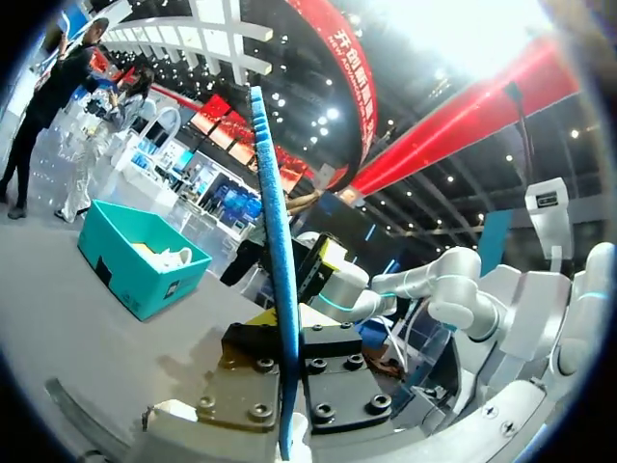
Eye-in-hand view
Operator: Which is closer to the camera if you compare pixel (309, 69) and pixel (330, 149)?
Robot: Pixel (309, 69).
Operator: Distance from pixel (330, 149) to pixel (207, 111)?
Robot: Approximately 5.13 meters.
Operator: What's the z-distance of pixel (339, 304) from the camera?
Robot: Approximately 0.44 meters.
